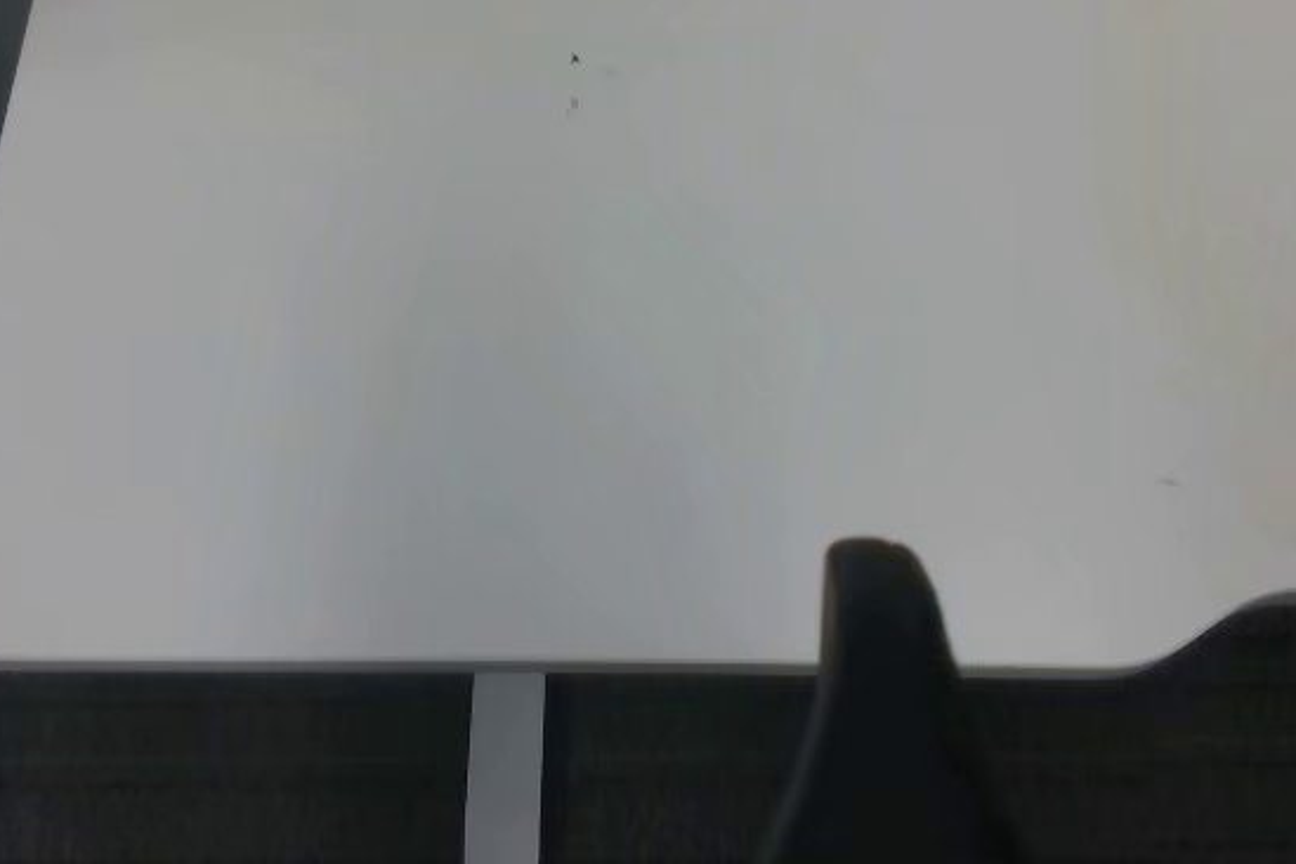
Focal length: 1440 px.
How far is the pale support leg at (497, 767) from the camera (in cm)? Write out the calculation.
Actual size ≈ 6.8 cm
Opposite edges: (467, 767), (542, 769)
Apparent size = √((542 - 467)² + (769 - 767)²) = 75 px
Distance from the camera = focal length · actual size / apparent size = 1440 · 6.8 / 75 = 130.6 cm
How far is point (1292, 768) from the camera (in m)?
1.31
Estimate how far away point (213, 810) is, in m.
1.32
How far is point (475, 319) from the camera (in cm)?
52.6
